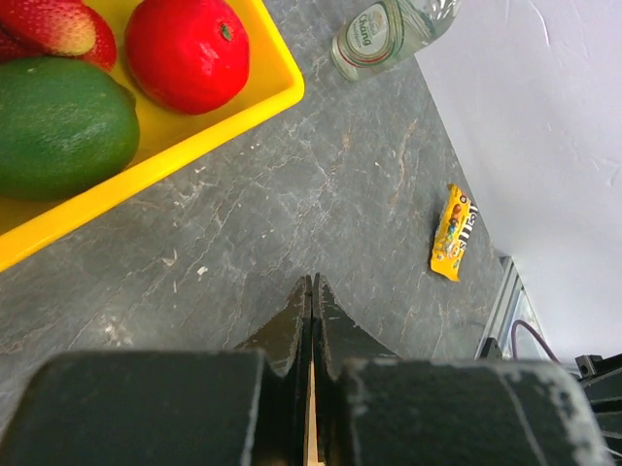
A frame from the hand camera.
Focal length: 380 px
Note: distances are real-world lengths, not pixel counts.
The direct distance between pixel column 168, row 403 and pixel column 577, row 99 works out to 674 mm.
Of pixel column 340, row 332 and pixel column 206, row 267, the shallower in depth is pixel column 340, row 332.
From the viewpoint, pixel column 577, row 99 is farther than pixel column 290, row 204 by approximately 195 mm.
The distance between the lens and pixel column 168, row 403 is 31 mm.
The camera is separated from pixel column 53, row 239 by 161 mm.
The estimated depth of pixel column 155, row 361 from the camera is 33 mm.
